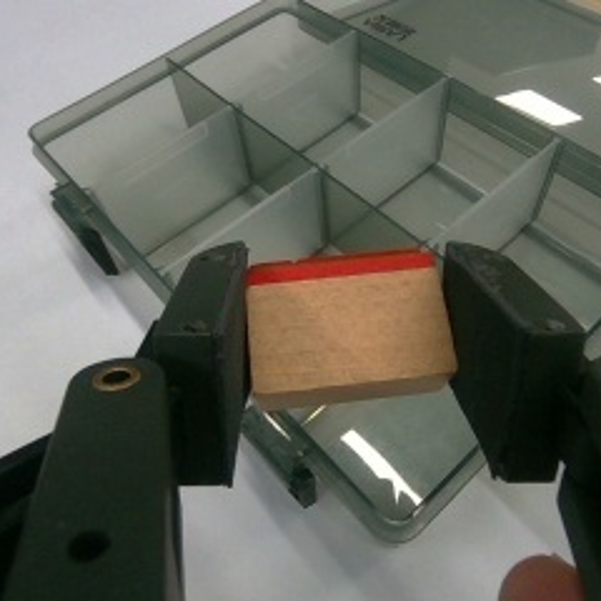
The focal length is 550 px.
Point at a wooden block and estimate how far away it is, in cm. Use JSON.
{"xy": [349, 334], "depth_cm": 9.5}
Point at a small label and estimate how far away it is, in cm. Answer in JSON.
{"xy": [386, 26], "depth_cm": 27.1}
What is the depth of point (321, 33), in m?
0.238
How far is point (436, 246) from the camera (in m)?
0.160
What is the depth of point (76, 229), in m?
0.193
